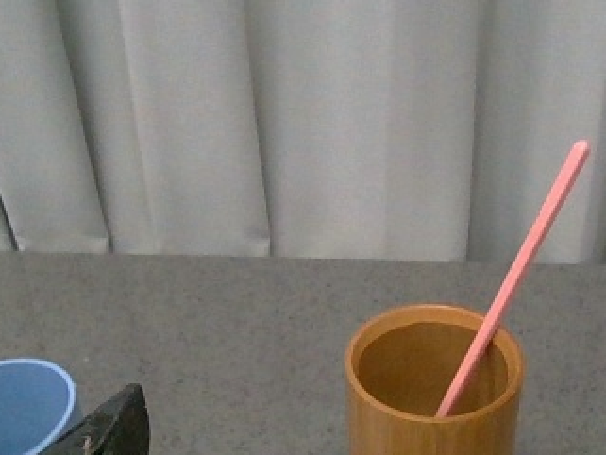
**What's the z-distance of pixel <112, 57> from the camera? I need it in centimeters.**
Maybe 60.1 cm.

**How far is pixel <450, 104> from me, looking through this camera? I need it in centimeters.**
Approximately 57.4 cm.

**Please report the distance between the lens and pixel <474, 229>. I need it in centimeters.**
65.4 cm.

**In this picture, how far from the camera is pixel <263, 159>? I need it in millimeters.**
The depth is 640 mm.

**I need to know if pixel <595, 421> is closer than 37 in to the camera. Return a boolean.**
true

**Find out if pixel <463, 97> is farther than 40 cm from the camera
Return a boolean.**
true

